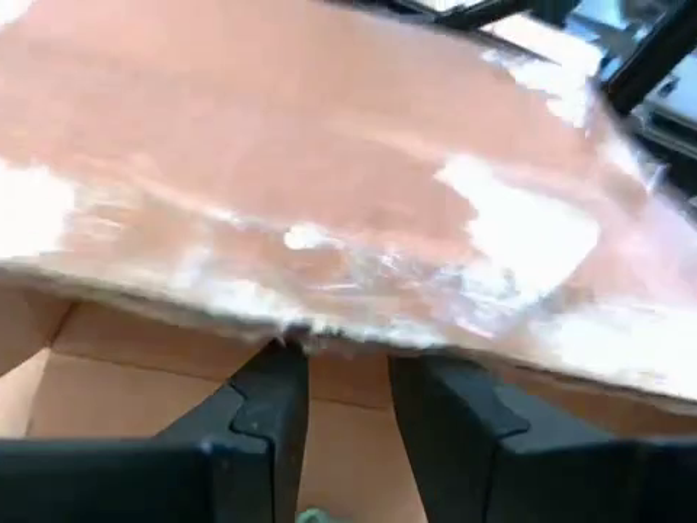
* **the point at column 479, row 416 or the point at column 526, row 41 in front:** point at column 479, row 416
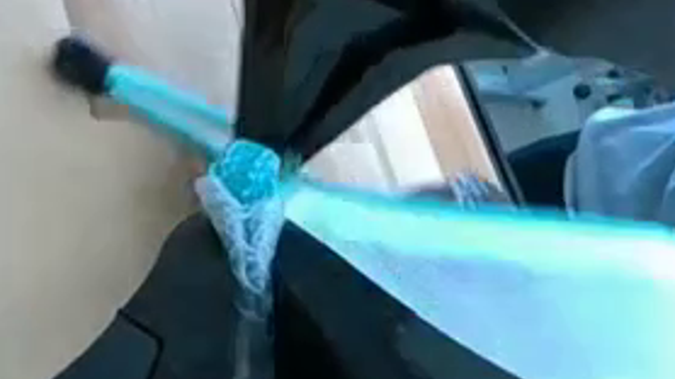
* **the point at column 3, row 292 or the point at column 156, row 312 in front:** point at column 156, row 312
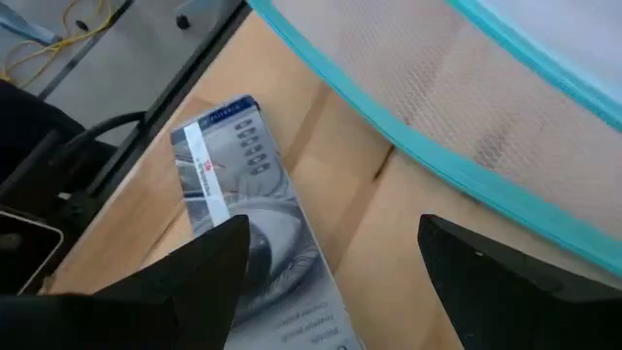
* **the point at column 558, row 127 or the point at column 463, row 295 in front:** point at column 463, row 295
